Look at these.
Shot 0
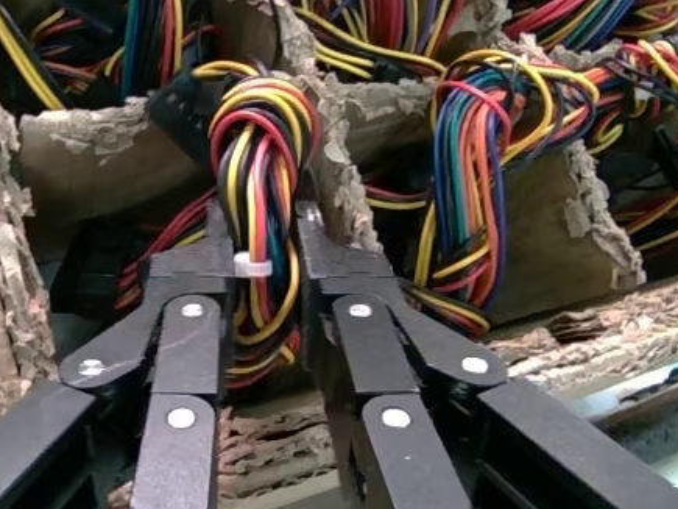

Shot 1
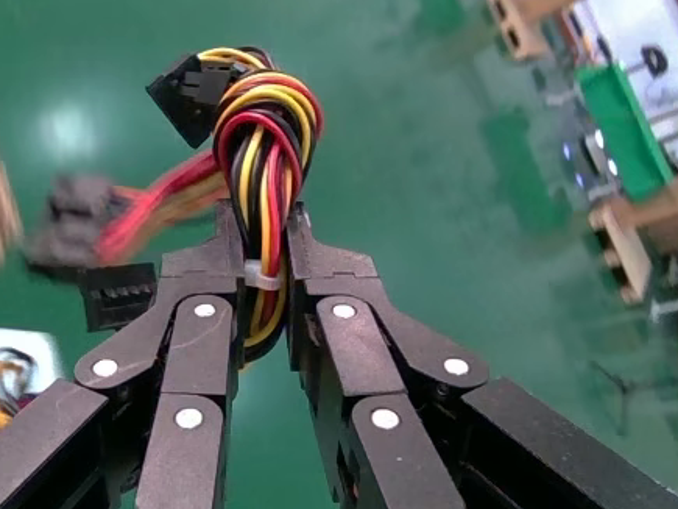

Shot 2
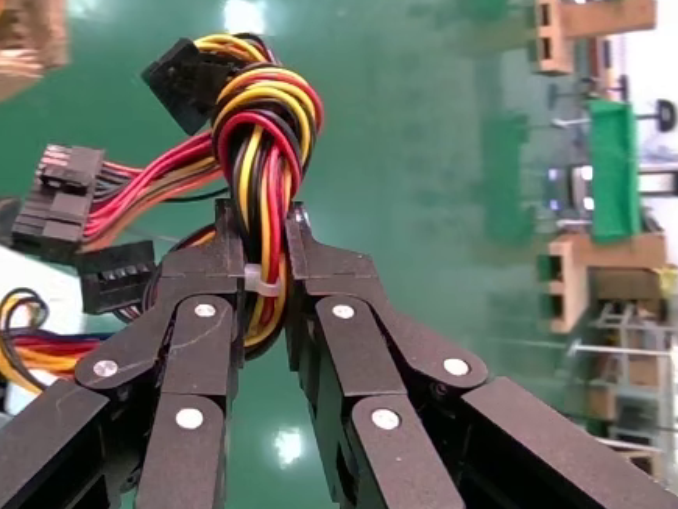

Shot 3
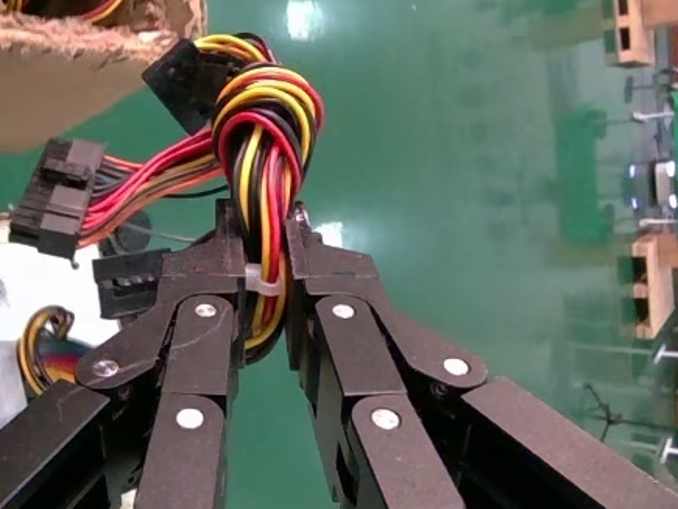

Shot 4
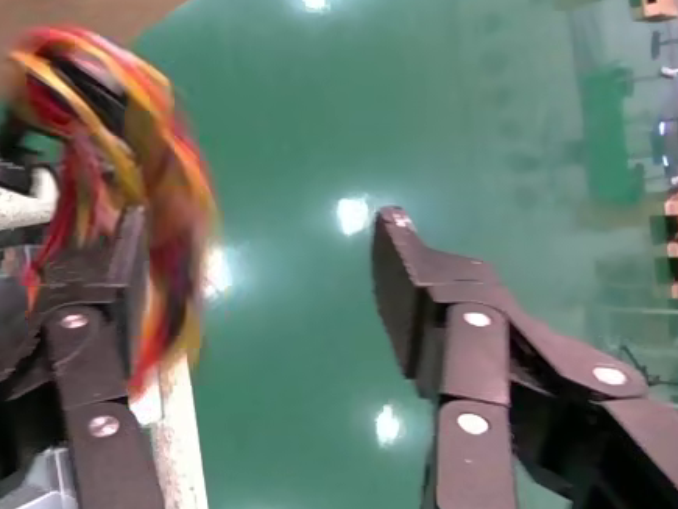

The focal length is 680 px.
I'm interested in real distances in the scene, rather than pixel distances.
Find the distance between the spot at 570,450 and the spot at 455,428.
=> ~2.7cm
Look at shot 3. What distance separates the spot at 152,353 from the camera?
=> ~10.3cm
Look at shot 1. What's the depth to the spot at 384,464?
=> ~8.4cm
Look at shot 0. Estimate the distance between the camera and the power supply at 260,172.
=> ~14.0cm
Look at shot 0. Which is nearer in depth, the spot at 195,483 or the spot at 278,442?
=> The spot at 195,483
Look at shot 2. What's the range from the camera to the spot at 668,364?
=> ~529.2cm
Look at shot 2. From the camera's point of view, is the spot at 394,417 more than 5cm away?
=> Yep
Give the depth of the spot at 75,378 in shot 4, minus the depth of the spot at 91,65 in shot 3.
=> -15.8cm
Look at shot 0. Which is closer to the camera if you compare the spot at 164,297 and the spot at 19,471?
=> The spot at 19,471
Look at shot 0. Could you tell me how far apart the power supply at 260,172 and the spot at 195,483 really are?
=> ~7.6cm
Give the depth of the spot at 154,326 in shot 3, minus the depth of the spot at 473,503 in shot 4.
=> 2.4cm
